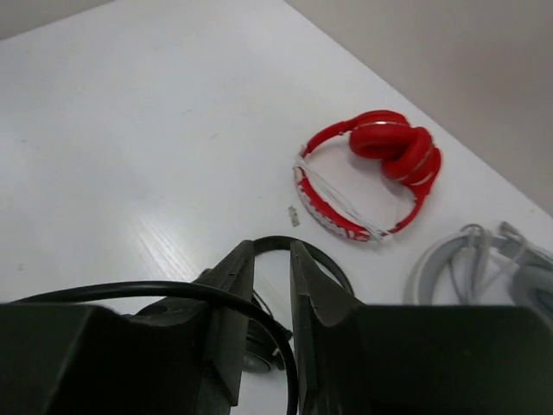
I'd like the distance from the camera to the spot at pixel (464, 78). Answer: Around 49.5 cm.
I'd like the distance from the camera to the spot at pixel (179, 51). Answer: Around 58.3 cm.
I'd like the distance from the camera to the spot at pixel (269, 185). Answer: Around 48.1 cm.
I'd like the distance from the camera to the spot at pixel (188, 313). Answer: Around 7.4 cm.
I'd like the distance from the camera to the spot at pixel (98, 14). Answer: Around 60.2 cm.
